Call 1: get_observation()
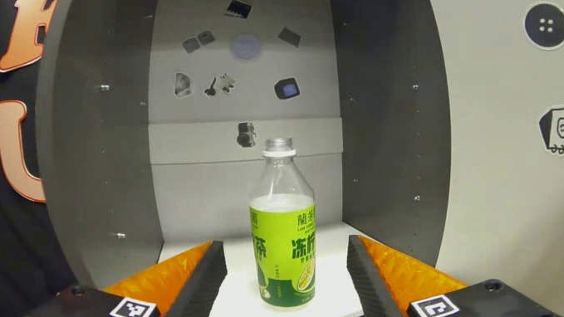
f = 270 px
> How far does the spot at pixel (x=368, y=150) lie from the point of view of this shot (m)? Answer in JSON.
{"answer_m": 0.413}
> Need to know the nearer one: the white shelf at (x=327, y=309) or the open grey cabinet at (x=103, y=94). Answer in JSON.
{"answer": "open grey cabinet"}
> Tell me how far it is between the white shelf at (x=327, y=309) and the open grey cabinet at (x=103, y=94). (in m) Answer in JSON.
{"answer_m": 0.336}
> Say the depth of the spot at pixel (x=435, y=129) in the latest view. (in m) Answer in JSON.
{"answer_m": 0.273}
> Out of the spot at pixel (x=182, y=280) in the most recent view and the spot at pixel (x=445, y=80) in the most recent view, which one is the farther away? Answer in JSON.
{"answer": "spot at pixel (x=445, y=80) in the most recent view"}
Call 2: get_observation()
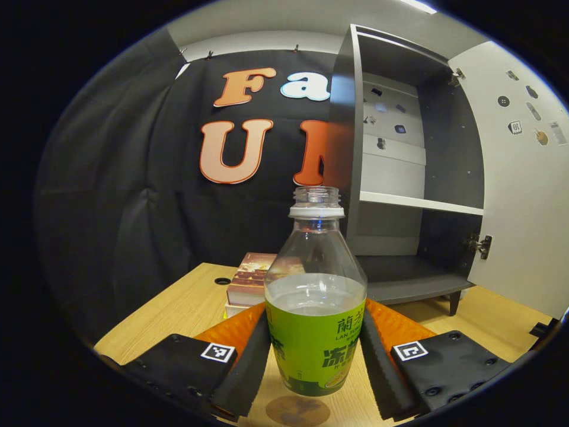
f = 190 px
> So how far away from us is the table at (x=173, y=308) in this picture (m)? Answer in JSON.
{"answer_m": 0.383}
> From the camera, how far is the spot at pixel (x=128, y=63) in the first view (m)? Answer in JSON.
{"answer_m": 0.274}
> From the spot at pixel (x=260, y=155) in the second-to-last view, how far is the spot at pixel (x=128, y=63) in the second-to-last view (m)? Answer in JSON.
{"answer_m": 0.269}
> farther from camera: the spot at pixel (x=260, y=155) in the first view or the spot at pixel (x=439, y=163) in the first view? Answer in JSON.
{"answer": "spot at pixel (x=260, y=155) in the first view"}
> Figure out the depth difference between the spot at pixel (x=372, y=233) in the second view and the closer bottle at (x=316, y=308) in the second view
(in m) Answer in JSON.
{"answer_m": 0.444}
